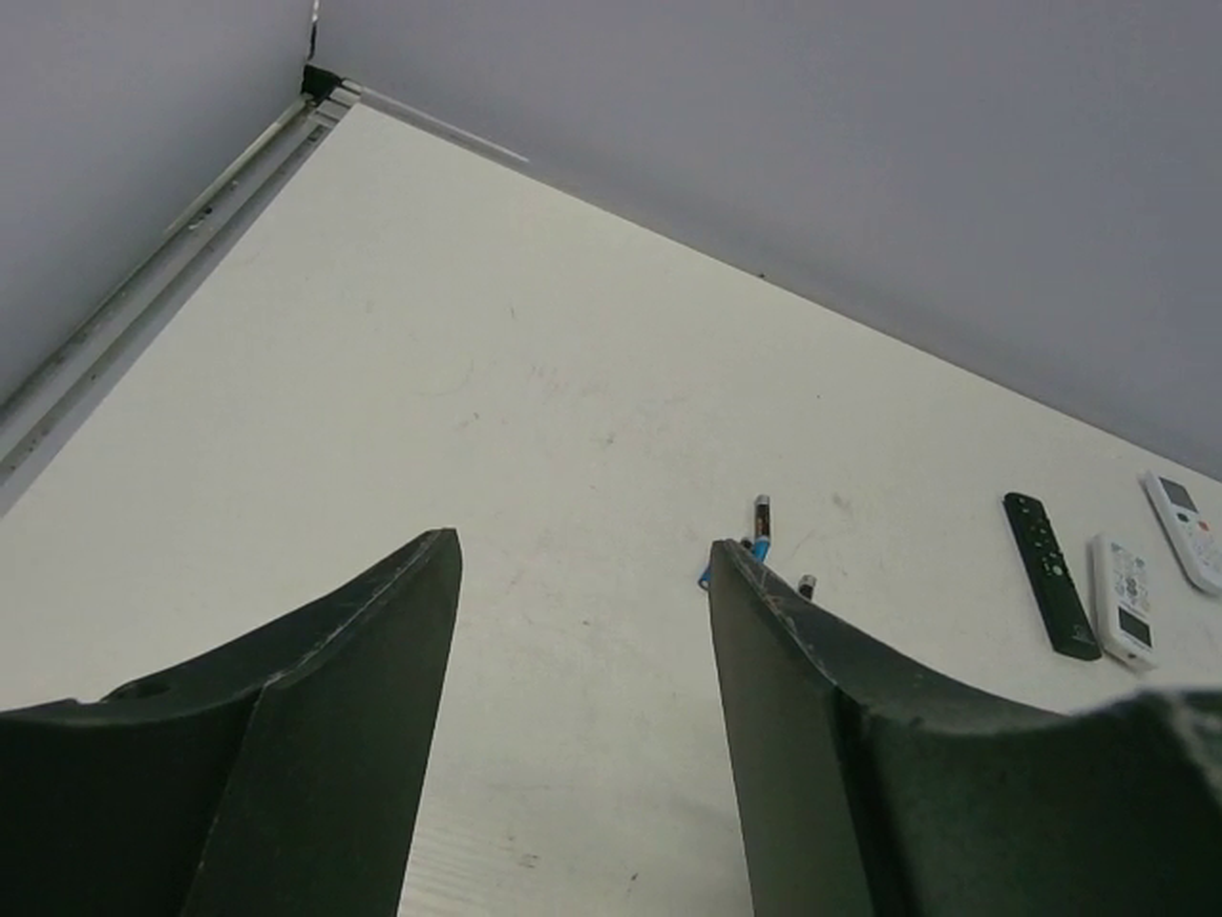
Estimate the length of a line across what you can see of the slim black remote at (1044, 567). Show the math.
Physical size ≈ 15.1 cm
Edge pixels: (1016, 493), (1080, 658)
Apparent size = √((1080 - 1016)² + (658 - 493)²) = 177 px
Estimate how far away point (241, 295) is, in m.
0.487
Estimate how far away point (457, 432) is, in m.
0.484
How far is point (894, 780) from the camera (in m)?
0.053
